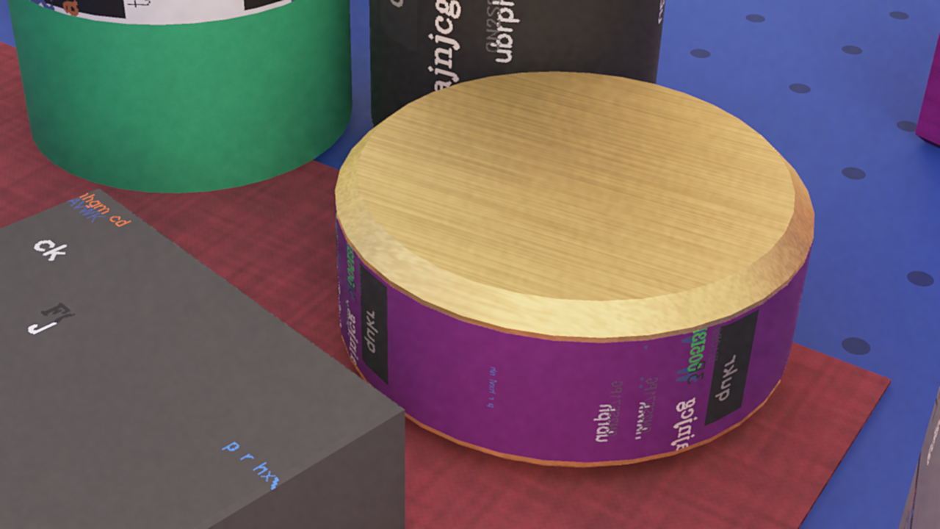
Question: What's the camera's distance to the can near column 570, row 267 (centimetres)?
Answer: 22.0 centimeters

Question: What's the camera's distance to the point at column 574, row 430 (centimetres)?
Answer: 22.3 centimeters

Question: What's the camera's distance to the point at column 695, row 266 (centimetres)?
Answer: 22.1 centimeters

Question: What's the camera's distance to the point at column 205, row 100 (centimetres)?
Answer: 28.8 centimeters

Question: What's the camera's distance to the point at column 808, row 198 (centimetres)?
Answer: 24.5 centimeters

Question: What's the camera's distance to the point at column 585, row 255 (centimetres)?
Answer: 22.3 centimeters

